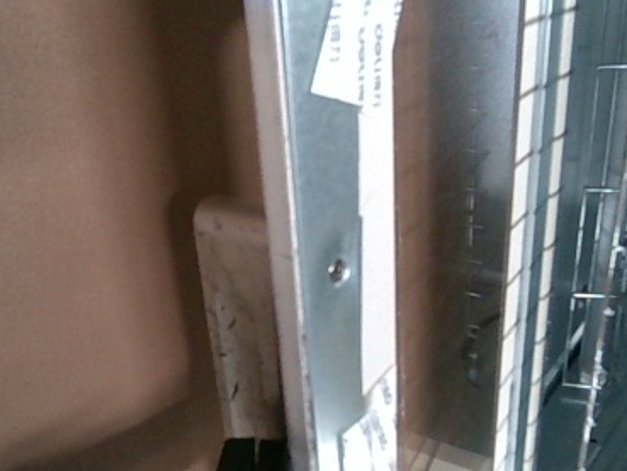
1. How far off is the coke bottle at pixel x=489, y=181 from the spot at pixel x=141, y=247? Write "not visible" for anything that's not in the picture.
not visible
2. distance the spot at pixel x=75, y=255 and the spot at pixel x=24, y=400
0.031 m.
3. Which is at less depth: the spot at pixel x=429, y=63 or the spot at pixel x=391, y=407?
The spot at pixel x=391, y=407.
4. Find a pale strip. Give the pixel, then the depth in m. Write "not visible" for anything that's not in the picture.
x=237, y=325, 0.137 m
